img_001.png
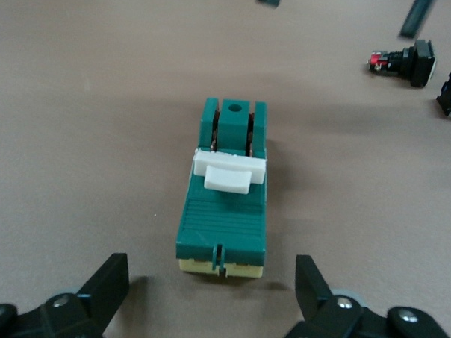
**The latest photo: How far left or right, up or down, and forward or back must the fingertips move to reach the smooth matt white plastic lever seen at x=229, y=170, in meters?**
right by 0.010 / up by 0.058 / back by 0.003

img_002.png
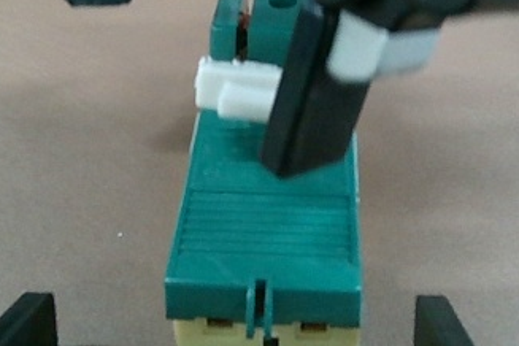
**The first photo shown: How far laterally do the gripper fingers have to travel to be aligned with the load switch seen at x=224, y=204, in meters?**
right by 0.007

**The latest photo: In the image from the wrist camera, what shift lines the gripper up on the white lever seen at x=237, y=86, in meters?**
right by 0.001 / up by 0.066

